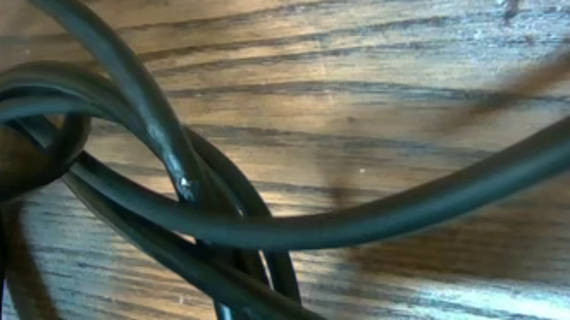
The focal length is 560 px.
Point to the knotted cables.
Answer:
(71,131)

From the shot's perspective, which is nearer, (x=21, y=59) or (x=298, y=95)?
(x=298, y=95)

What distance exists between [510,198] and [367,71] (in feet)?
0.102

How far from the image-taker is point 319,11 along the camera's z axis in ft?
0.315

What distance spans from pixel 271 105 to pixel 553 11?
0.049 m

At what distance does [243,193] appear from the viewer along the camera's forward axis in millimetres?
102

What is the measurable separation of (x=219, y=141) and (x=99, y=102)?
0.084 feet

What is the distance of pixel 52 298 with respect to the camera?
0.165 meters

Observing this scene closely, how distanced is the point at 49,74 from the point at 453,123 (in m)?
0.075

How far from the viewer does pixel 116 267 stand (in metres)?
0.145

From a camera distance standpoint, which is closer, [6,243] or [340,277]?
[340,277]

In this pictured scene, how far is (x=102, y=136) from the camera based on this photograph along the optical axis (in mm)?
131

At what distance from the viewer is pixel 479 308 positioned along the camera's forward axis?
99mm

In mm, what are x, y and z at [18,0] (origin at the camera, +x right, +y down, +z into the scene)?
(-61, -36, 129)

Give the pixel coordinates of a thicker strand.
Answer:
(503,166)

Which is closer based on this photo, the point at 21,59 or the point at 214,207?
the point at 214,207

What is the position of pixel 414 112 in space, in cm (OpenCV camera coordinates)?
(2.1, -0.8, 9.4)

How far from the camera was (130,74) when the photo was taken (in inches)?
3.51

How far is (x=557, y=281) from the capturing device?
9.1 cm
